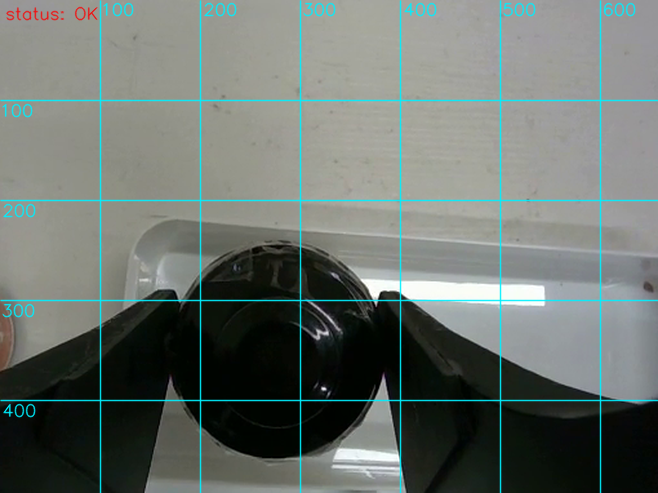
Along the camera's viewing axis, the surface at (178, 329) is 0.130 m out.
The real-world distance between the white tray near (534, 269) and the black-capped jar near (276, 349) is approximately 0.178 m.
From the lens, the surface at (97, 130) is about 0.248 m away.
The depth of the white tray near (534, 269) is 0.255 m.
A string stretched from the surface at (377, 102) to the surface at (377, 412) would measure 0.159 m.
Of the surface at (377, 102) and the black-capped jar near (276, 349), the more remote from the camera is the surface at (377, 102).
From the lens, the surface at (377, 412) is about 0.237 m away.
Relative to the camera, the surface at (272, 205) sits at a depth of 0.253 m.
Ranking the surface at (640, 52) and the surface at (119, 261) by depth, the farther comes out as the surface at (640, 52).
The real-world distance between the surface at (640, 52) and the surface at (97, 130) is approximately 0.309 m.
